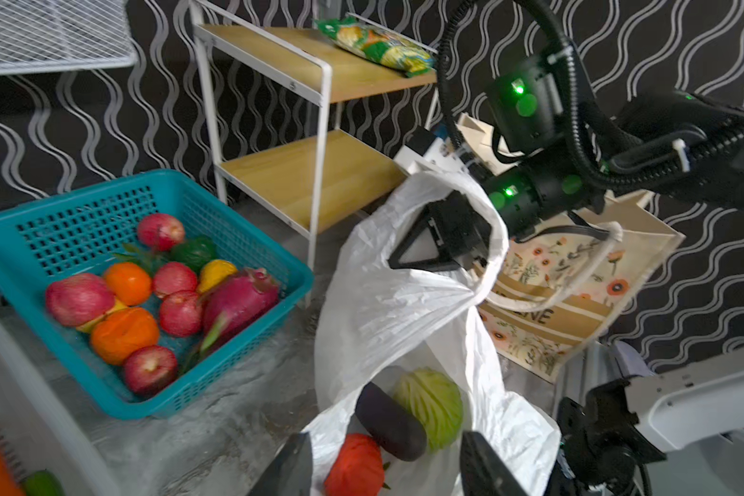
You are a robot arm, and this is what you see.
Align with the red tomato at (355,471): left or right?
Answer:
I'm going with left.
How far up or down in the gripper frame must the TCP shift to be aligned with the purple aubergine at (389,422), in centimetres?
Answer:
Go 22.2 cm down.
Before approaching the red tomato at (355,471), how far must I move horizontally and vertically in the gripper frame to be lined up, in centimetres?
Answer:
The in-plane displacement from the gripper axis to the red tomato at (355,471) amounts to 3.3 cm left and 24.3 cm down.
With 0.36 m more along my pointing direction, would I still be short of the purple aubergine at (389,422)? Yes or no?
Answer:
No.
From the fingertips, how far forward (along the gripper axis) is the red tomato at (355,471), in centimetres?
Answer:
15.1 cm ahead.
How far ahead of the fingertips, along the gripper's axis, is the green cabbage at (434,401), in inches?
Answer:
Around 9.1 in forward.
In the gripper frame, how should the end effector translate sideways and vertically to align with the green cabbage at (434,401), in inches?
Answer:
It's 2.4 in right and 9.3 in down in the gripper's frame.
